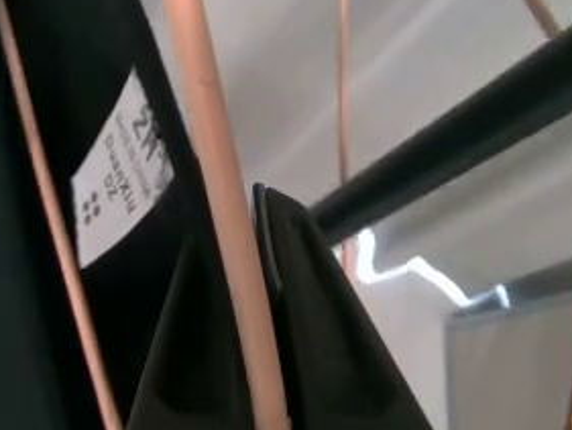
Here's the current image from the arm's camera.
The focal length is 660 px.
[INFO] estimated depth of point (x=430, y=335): 5 ft
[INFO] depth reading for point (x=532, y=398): 4 ft
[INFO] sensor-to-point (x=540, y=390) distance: 4 ft
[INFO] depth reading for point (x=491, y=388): 5 ft
